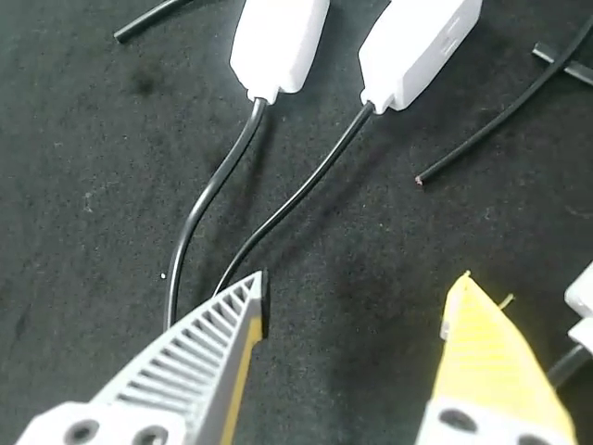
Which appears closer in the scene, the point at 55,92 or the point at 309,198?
the point at 309,198

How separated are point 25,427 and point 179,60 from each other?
17.6 cm

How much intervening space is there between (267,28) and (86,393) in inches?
6.38

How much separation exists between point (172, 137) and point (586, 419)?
18.4 cm

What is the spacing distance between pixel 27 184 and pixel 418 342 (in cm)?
19.7

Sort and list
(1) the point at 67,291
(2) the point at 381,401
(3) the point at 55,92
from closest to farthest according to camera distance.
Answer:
1. (2) the point at 381,401
2. (1) the point at 67,291
3. (3) the point at 55,92

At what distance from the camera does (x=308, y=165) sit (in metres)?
0.17

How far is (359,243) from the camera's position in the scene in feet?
0.51

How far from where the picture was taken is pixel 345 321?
0.491 ft

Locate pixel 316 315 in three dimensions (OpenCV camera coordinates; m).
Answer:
(0.011, 0.036, 0.153)

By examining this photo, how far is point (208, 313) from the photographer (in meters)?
0.11

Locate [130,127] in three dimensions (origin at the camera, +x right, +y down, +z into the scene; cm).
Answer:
(-7.5, -4.3, 20.2)

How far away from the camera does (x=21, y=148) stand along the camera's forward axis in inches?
8.65

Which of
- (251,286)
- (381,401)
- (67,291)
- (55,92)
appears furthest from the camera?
(55,92)

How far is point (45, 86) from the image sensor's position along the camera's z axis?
0.23 metres

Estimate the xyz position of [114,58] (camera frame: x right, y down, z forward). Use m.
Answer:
(-0.088, -0.081, 0.217)

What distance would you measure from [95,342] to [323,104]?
0.14 metres

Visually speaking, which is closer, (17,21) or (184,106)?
(184,106)

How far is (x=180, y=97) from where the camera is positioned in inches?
7.78

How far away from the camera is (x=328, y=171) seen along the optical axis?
16.6 cm

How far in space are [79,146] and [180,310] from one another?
0.333 feet

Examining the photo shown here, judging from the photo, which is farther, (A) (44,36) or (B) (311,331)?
(A) (44,36)

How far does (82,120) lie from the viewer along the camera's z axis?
0.21 meters
